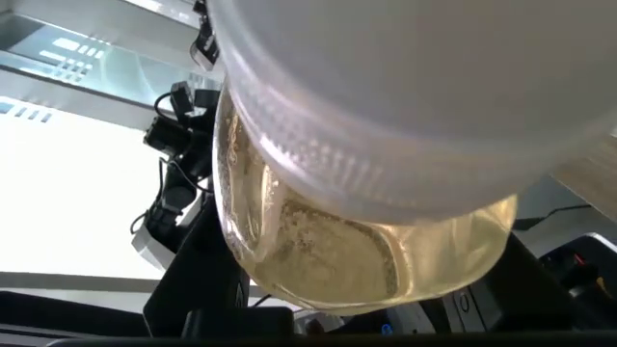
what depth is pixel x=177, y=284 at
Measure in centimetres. 7.6 centimetres.
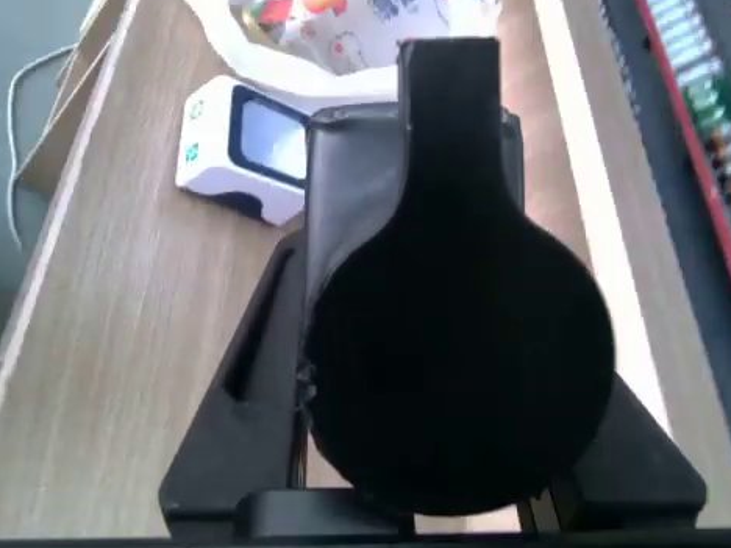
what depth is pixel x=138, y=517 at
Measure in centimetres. 33.2 centimetres.
